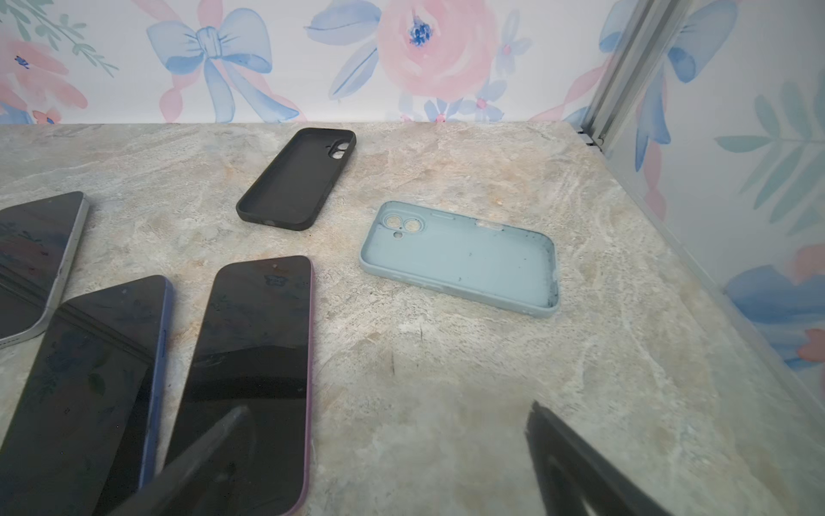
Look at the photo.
If the blue-edged phone at x=81, y=436 slid into the purple-edged phone at x=253, y=348, which way would the purple-edged phone at x=253, y=348 get knocked from the camera's view, left or right?
right
If I want a cropped picture showing the blue-edged phone at x=81, y=436 without the purple-edged phone at x=253, y=348, should I cut from the right or left side?
right
